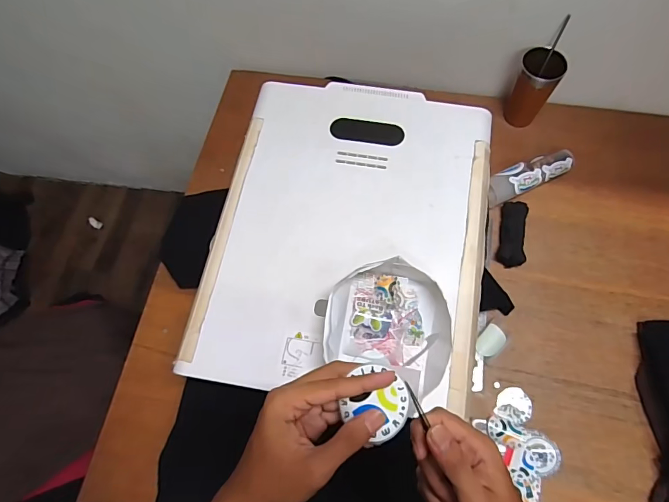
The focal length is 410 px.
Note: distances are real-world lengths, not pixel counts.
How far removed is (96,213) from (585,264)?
184.1 cm

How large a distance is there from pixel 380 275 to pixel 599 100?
730mm

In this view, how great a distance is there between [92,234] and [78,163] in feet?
1.09

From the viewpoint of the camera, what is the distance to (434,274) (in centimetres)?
58.0

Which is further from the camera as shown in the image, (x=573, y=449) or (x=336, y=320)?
(x=573, y=449)

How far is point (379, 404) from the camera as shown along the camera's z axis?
12.91 inches

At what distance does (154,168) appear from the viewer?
6.158 feet

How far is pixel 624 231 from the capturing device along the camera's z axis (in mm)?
746

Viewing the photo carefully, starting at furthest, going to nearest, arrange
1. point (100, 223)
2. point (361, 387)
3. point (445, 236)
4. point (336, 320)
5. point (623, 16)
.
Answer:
point (100, 223) → point (623, 16) → point (445, 236) → point (336, 320) → point (361, 387)

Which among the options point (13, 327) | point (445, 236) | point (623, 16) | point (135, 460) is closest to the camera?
point (445, 236)

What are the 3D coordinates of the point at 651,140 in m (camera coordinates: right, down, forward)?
(0.670, -0.234, 0.816)

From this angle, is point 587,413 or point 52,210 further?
point 52,210

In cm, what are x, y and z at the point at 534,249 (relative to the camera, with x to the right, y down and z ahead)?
(38.4, -0.3, 75.6)

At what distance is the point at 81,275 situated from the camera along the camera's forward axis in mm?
1642

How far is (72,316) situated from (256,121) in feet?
2.62

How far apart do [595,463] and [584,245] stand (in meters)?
0.38

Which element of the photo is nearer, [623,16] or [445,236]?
[445,236]

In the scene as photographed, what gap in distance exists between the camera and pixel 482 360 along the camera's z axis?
687 millimetres

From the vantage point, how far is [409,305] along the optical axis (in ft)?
1.84

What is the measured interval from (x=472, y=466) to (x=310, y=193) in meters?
0.44

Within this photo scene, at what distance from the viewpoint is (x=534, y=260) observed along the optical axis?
29.40 inches

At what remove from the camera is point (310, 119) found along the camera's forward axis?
686mm

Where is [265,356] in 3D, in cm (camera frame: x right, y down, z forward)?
(-9.2, 14.2, 55.7)
